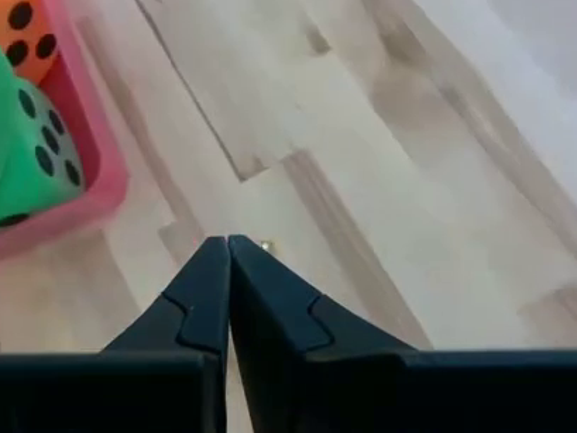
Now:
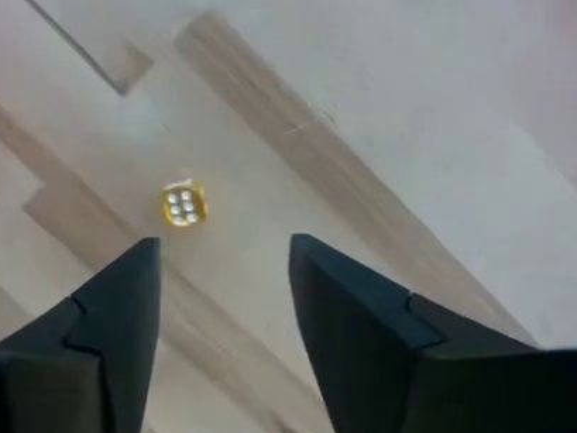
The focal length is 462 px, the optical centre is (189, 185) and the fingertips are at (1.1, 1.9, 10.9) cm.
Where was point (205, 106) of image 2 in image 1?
[289, 201]
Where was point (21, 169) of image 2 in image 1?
[166, 208]
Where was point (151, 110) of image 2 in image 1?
[256, 195]
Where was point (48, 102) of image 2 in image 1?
[196, 173]
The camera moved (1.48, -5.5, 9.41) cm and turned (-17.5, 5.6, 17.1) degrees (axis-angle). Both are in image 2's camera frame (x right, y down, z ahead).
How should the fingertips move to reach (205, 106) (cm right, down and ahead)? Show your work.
Match in image 1: (289, 201)
Lens distortion: small
Corrected for the turn = (289, 201) rotated by (17.5, -5.6, -17.1) degrees = (225, 35)
Disparity in y = 35 - 106 = -71 px
Pixels from centre = 35 - 185 = -150 px
Depth = (focal length × move down - pixels from centre × move ahead) / disparity = (462 × (-5.5) - (-150) × 9.41) / (-71) = (-2541 - (-1411.5)) / (-71) = -1129.5 / (-71) = 15.9 cm
Right of the camera = (x - centre x) × depth / focal length = (205 - 189) × 15.9 / 462 = 0.6 cm
Down from the camera = (y - centre y) × depth / focal length = (106 - 185) × 15.9 / 462 = -2.7 cm
Offset = (right, down, depth) - fingertips = (0.6, -2.7, 15.9) - (1.1, 1.9, 10.9) = (-0.5, -4.6, 5.0) cm
Between the fingers? no
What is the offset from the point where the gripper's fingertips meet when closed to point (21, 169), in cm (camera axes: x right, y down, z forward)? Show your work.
Match in image 1: (166, 208)
Lens distortion: small
Corrected for the turn = (166, 208) rotated by (17.5, -5.6, -17.1) degrees = (106, 79)
Disparity in y = 79 - 169 = -90 px
Pixels from centre = 79 - 185 = -106 px
Depth = (focal length × move down - pixels from centre × move ahead) / disparity = (462 × (-5.5) - (-106) × 9.41) / (-90) = (-2541 - (-997.46)) / (-90) = -1543.54 / (-90) = 17.2 cm
Right of the camera = (x - centre x) × depth / focal length = (21 - 189) × 17.2 / 462 = -6.3 cm
Down from the camera = (y - centre y) × depth / focal length = (169 - 185) × 17.2 / 462 = -0.6 cm
Offset = (right, down, depth) - fingertips = (-6.3, -0.6, 17.2) - (1.1, 1.9, 10.9) = (-7.4, -2.5, 6.3) cm
Between the fingers? no
